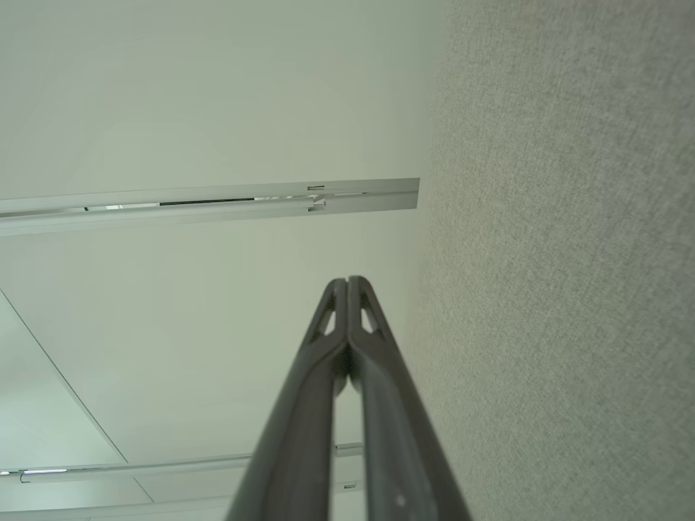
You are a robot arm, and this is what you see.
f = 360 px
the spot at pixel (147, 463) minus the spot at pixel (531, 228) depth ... 40.1 in
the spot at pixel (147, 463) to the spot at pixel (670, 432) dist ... 59.5 in
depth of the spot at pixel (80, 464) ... 46.3 in
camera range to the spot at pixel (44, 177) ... 25.6 in
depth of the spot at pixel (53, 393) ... 37.6 in
